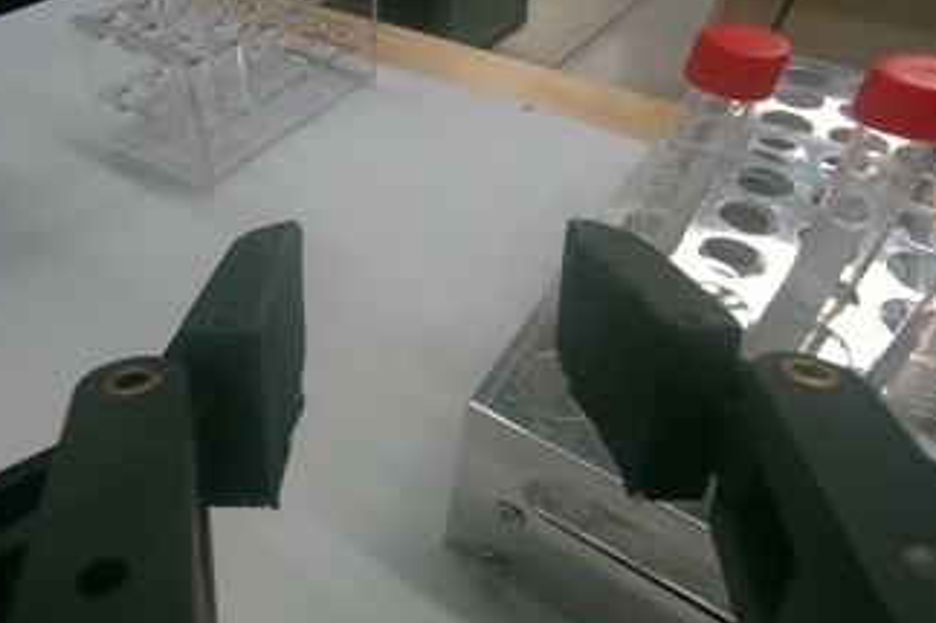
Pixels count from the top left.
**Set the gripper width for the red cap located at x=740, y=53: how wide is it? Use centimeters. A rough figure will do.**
About 2 cm.

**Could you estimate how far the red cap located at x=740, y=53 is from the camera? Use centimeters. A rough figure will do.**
Somewhere near 14 cm.

